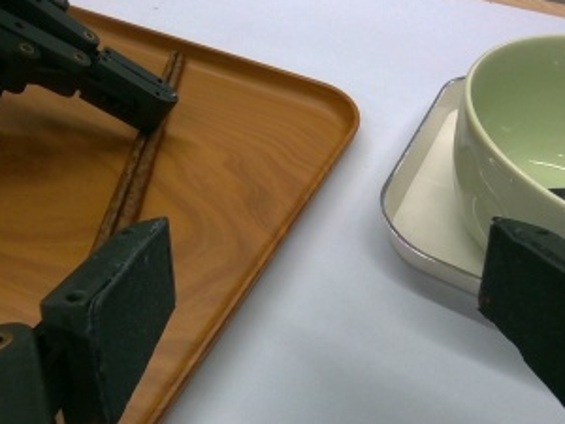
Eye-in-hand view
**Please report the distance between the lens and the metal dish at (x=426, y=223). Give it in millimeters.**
186 millimeters.

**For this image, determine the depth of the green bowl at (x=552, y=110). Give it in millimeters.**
186 millimeters.

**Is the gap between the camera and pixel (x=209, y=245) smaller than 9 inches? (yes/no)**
Yes.

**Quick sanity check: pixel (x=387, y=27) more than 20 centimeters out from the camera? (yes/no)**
Yes.

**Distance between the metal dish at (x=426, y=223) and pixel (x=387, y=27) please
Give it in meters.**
0.203 meters.

